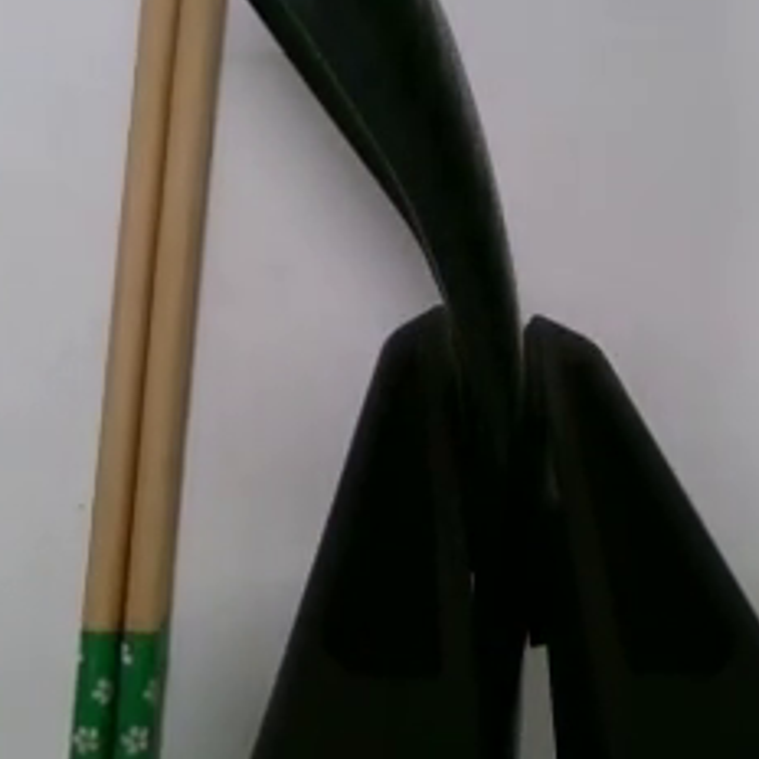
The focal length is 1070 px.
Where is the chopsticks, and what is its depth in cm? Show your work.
Pixel: (155, 282)
Opposite edges: (103, 412), (184, 420)
Size in the image = sqrt((184 - 103)^2 + (420 - 412)^2) = 81 px
Actual size: about 1.4 cm
Depth = focal length * actual size / size in the image = 1070 * 1.4 / 81 = 18.5 cm
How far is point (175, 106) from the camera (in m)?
0.181
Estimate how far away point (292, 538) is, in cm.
18.4
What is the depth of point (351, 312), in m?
0.184
